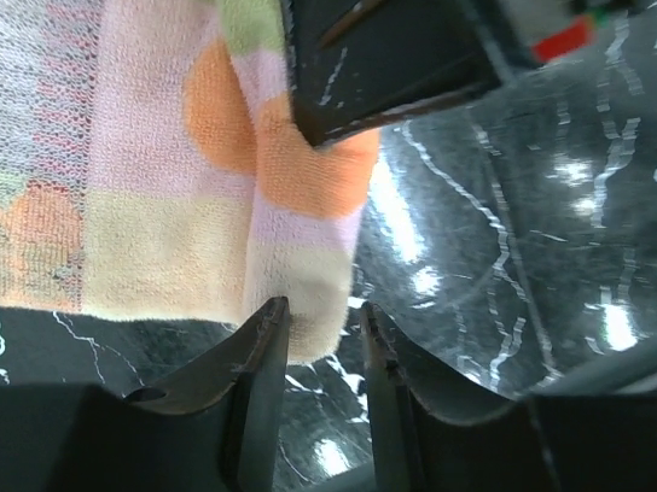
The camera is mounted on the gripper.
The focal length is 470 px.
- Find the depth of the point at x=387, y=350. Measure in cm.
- The camera is 10.1 cm from the point at x=387, y=350.
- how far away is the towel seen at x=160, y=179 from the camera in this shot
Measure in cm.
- Its depth is about 14.8 cm.
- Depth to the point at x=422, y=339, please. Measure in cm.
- It's roughly 19.8 cm from the lens.
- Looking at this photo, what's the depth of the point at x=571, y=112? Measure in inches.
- Approximately 6.9 in.
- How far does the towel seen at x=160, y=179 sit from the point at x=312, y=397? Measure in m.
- It's about 0.112 m.
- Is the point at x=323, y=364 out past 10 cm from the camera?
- Yes.
